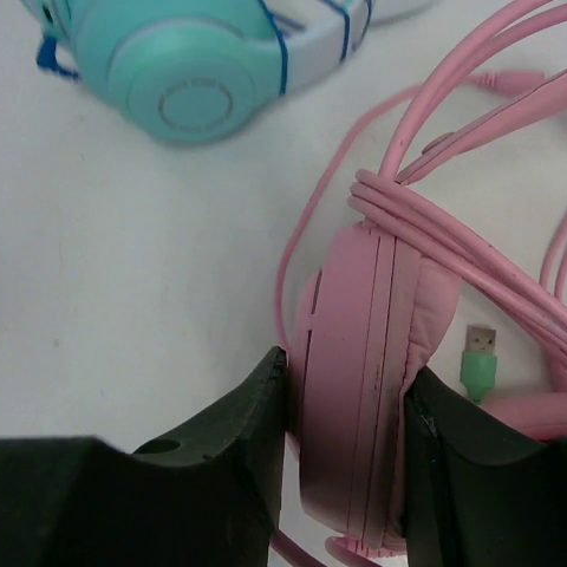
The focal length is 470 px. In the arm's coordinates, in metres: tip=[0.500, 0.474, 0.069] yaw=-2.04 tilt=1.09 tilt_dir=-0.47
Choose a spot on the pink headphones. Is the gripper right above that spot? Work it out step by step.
Pink headphones: pixel (378, 310)
Going straight down, the gripper lands at: (342, 359)
Offset right in the image ~ 0.010 m
Offset up in the image ~ 0.009 m
Image right, in the arm's axes = (cos(yaw), sin(yaw)) = (cos(-2.04), sin(-2.04)) = (-0.452, -0.892)
Image up, in the arm's axes = (-sin(yaw), cos(yaw)) = (0.892, -0.452)
Move = offset right * image right + offset up * image up = 0.010 * (-0.452, -0.892) + 0.009 * (0.892, -0.452) = (0.004, -0.013) m
Target = tip + move = (0.500, 0.474) + (0.004, -0.013) = (0.504, 0.461) m
Length of the move = sqrt(0.004**2 + (-0.013)**2) = 0.014 m
Lined up (within 0.02 m)? 0.014 < 0.02, so yes
